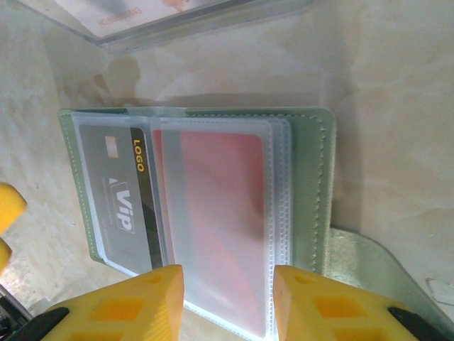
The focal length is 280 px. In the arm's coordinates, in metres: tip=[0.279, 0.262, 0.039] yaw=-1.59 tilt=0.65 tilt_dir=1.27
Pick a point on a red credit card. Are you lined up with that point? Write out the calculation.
Red credit card: at (220, 220)
Going straight down, the gripper lands at: (253, 256)
Error right in the image ~ -0.015 m
Error up in the image ~ 0.012 m
Image right, in the arm's axes = (cos(yaw), sin(yaw)) = (cos(-1.59), sin(-1.59)) = (-0.019, -1.000)
Image up, in the arm's axes = (-sin(yaw), cos(yaw)) = (1.000, -0.019)
Move = error right * image right + error up * image up = -0.015 * (-0.019, -1.000) + 0.012 * (1.000, -0.019) = (0.012, 0.015) m
Goal = tip + move = (0.279, 0.262) + (0.012, 0.015) = (0.291, 0.277) m
Distance to move = sqrt(0.012**2 + 0.015**2) = 0.019 m
Lined up (within 0.02 m)? 0.019 < 0.02, so yes
